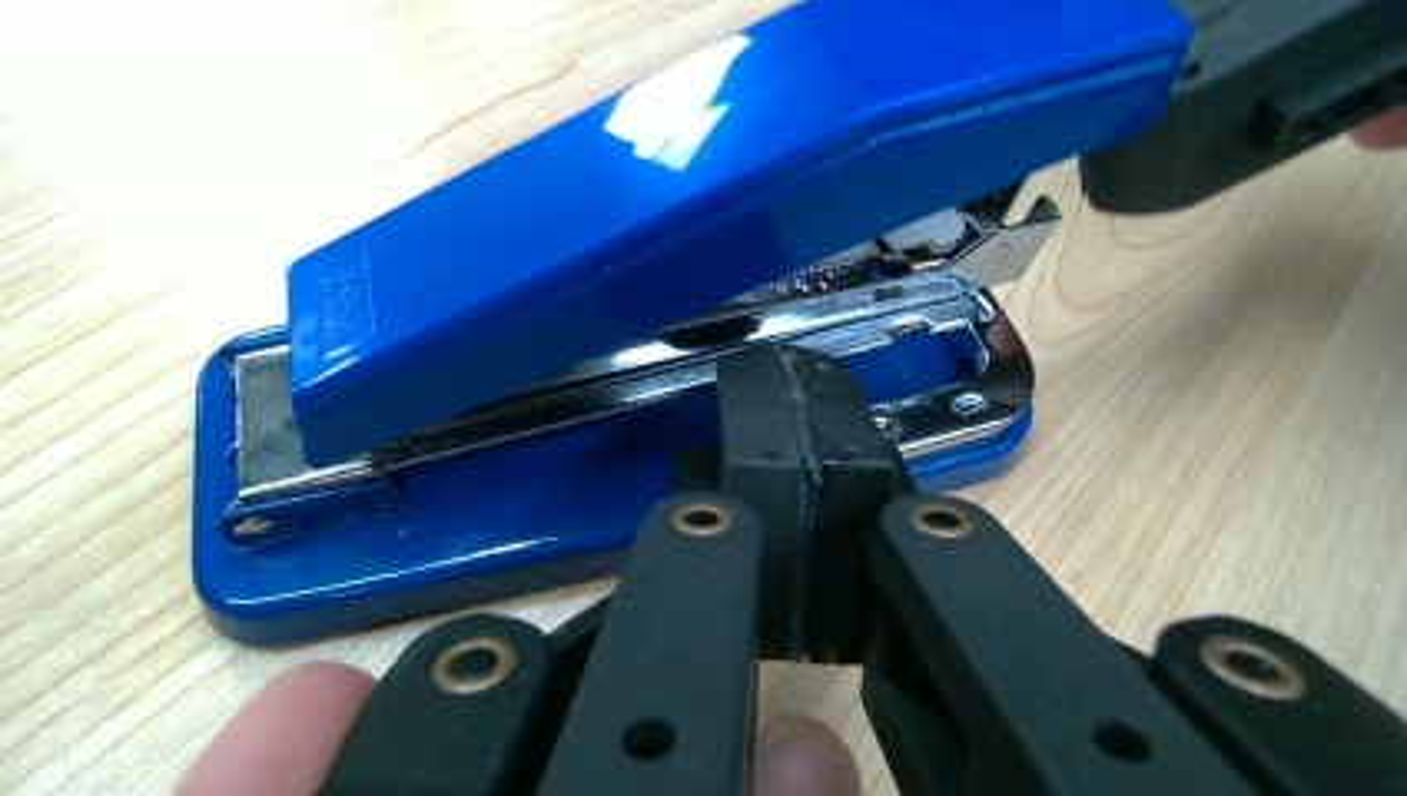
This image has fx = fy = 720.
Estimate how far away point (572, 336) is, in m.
0.09
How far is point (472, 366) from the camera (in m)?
0.08
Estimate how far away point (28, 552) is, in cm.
10.1
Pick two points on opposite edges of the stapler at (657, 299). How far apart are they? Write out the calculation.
True size: about 16.4 cm
Endpoints: (198, 416), (1343, 127)
Size in pixels = sqrt((1343 - 198)^2 + (416 - 127)^2) = 1181 px
